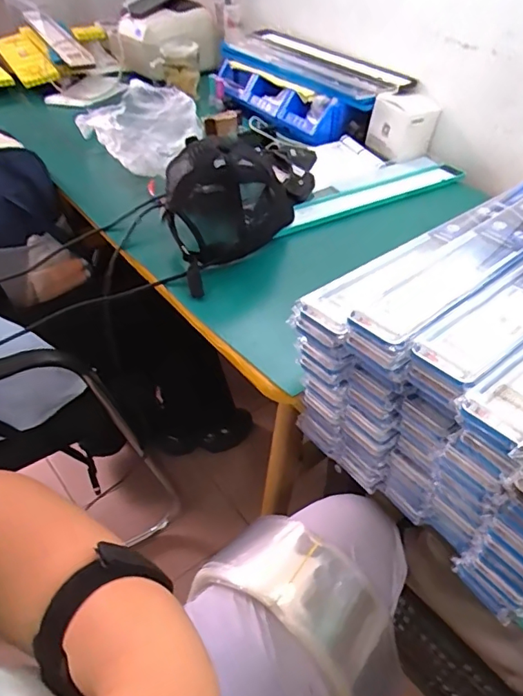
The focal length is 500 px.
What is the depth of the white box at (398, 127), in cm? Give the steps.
Edge pixels: (368, 125), (436, 125)
Physical span ≈ 14.0 cm
Span in the image = 436 - 368 = 68 px
Distance from the camera = focal length * physical span / span in the image = 500 * 14.0 / 68 = 102.9 cm
